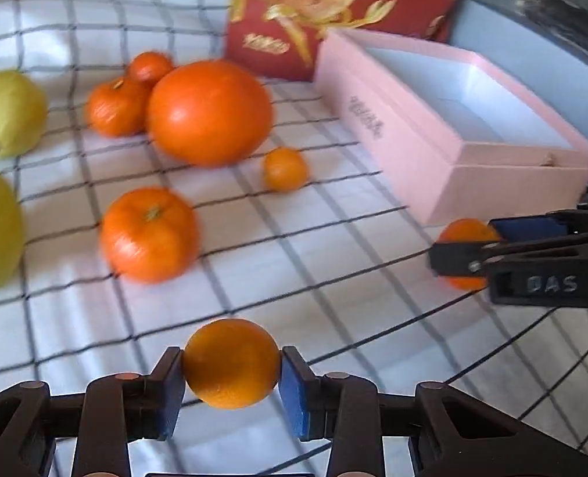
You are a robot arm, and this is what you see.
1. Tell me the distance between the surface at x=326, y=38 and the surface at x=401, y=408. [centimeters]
34.7 centimeters
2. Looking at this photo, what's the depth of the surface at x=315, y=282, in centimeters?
23.0 centimeters
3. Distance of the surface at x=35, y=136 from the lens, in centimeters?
25.0 centimeters
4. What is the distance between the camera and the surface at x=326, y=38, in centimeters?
36.3 centimeters
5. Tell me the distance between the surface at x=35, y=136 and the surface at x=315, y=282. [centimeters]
20.6 centimeters
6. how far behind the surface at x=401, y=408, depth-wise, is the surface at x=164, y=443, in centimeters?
5.7 centimeters
